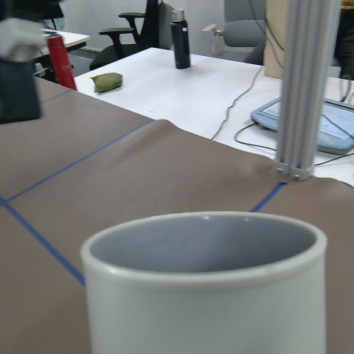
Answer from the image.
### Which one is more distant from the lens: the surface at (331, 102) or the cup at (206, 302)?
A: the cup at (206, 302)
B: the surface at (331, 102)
B

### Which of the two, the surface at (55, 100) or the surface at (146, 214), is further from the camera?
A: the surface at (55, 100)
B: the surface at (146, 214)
A

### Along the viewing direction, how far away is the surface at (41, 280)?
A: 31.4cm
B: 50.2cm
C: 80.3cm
B

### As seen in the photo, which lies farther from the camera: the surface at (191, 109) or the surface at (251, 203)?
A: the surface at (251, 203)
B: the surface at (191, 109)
B

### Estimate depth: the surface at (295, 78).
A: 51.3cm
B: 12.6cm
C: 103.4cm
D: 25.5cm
A

